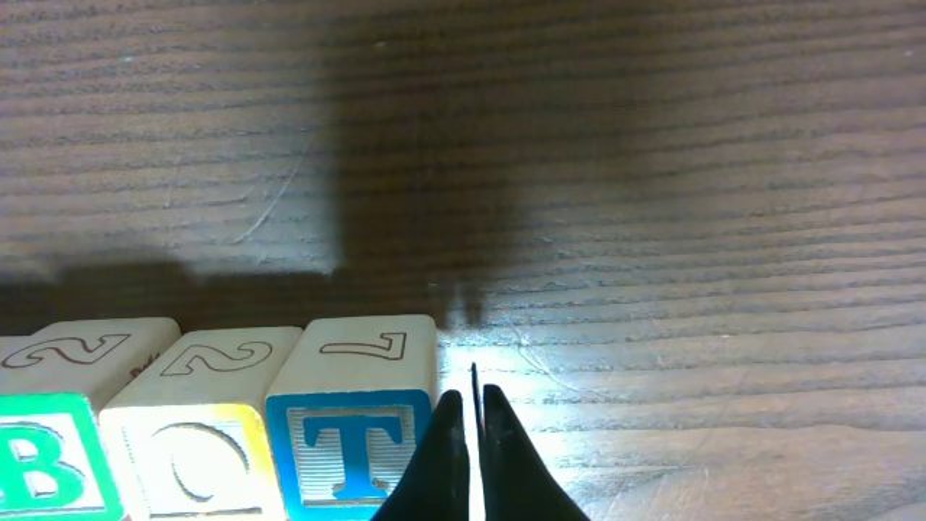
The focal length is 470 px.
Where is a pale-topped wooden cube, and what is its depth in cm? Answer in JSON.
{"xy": [181, 424], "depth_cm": 8.3}
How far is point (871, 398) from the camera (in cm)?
12.2
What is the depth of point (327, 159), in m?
0.099
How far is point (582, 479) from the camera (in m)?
0.128
